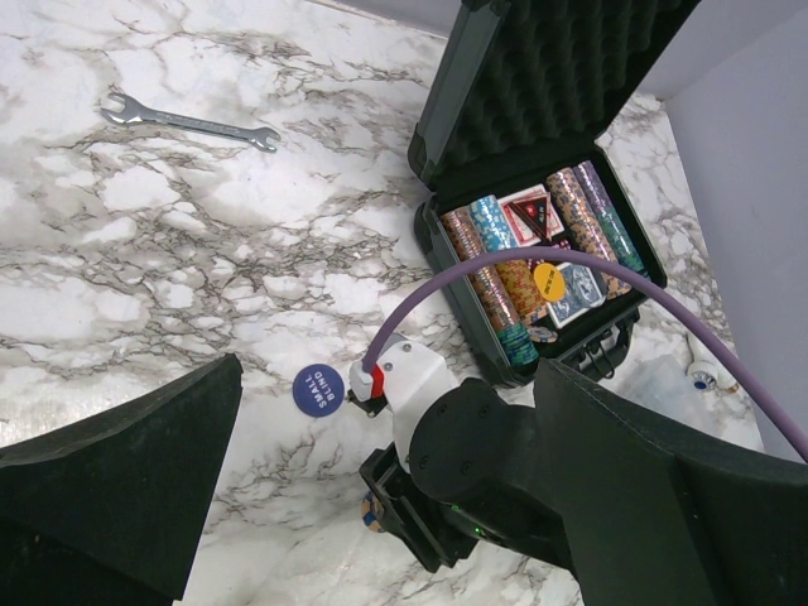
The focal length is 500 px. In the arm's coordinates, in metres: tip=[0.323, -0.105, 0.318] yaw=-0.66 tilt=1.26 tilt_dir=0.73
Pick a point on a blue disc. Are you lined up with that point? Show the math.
Blue disc: at (318, 388)
Spot straight below the gripper: (222, 440)
Gap right in the image ≈ 0.077 m
Gap up in the image ≈ 0.049 m
Image right, in the arm's axes = (cos(yaw), sin(yaw)) = (cos(-0.66), sin(-0.66)) = (0.790, -0.613)
Image up, in the arm's axes = (-sin(yaw), cos(yaw)) = (0.613, 0.790)
Move = gap right × image right + gap up × image up = 0.077 × (0.790, -0.613) + 0.049 × (0.613, 0.790) = (0.091, -0.008) m
Target = tip + move = (0.323, -0.105) + (0.091, -0.008) = (0.414, -0.113) m
Length of the move = √(0.091² + (-0.008)²) = 0.091 m
Lined up (within 0.02 m)? 0.091 ≥ 0.02, so no
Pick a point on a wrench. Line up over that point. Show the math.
Wrench: at (135, 112)
Spot straight below the gripper: (222, 440)
Gap right in the image ≈ -0.109 m
Gap up in the image ≈ 0.275 m
Image right, in the arm's axes = (cos(yaw), sin(yaw)) = (cos(-0.66), sin(-0.66)) = (0.790, -0.613)
Image up, in the arm's axes = (-sin(yaw), cos(yaw)) = (0.613, 0.790)
Move = gap right × image right + gap up × image up = -0.109 × (0.790, -0.613) + 0.275 × (0.613, 0.790) = (0.082, 0.284) m
Target = tip + move = (0.323, -0.105) + (0.082, 0.284) = (0.405, 0.179) m
Length of the move = √(0.082² + 0.284²) = 0.296 m
Lined up before moving (within 0.02 m)? 0.296 ≥ 0.02, so no
